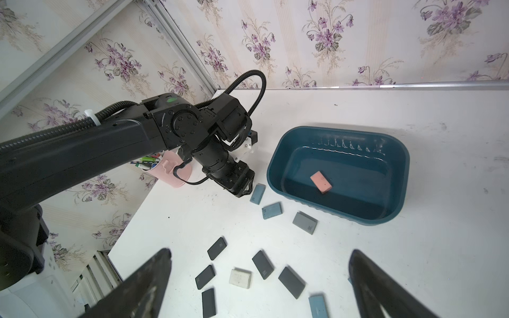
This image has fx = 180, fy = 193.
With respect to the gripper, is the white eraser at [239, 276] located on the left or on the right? It's left for the white eraser at [239, 276].
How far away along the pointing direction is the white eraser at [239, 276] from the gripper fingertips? Estimated 16.7 centimetres.
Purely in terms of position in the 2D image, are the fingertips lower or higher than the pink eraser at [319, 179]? The fingertips are lower in the 2D image.
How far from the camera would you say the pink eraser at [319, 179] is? Close to 39.8 centimetres.
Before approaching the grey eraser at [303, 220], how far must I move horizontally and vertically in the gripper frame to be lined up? Move the gripper 9.6 centimetres to the right and 18.8 centimetres down.
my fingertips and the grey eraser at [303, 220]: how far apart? roughly 30.3 centimetres
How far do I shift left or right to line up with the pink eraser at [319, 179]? From here, 13.7 centimetres to the right.
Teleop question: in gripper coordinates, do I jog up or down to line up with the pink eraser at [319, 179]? The gripper should go down.
